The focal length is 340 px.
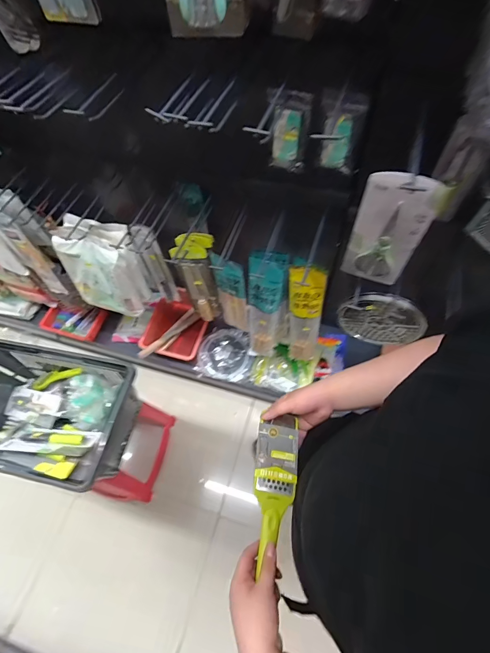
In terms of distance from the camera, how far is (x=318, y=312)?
992 millimetres

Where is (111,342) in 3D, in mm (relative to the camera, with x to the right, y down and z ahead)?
(-665, 78, 1683)

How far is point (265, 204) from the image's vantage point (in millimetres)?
1120

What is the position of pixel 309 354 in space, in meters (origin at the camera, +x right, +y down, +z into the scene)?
(0.232, 0.099, 1.215)

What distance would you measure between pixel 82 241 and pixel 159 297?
0.71 metres

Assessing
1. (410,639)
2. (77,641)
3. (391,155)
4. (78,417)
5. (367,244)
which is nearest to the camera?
(410,639)

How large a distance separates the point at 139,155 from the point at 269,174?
47.0 centimetres

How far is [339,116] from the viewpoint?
651 millimetres

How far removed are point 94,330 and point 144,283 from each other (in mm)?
618

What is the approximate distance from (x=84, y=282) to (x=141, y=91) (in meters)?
0.60

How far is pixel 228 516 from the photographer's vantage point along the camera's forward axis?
140.7 centimetres

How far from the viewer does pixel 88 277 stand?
1097 mm

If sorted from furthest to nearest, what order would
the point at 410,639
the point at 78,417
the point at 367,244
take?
1. the point at 78,417
2. the point at 367,244
3. the point at 410,639

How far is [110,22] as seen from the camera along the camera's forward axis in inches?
28.77

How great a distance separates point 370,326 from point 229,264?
0.43 metres

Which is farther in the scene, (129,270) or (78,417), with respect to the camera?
(129,270)

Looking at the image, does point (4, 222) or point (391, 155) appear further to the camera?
point (4, 222)

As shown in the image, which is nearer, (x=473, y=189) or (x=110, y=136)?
(x=473, y=189)

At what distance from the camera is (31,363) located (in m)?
1.07

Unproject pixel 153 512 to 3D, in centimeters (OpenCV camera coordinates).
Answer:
(-38.0, 77.6, 140.6)

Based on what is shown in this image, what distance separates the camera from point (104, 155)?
46.41 inches

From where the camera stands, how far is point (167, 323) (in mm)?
1600

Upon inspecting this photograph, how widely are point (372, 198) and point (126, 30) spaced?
0.67m
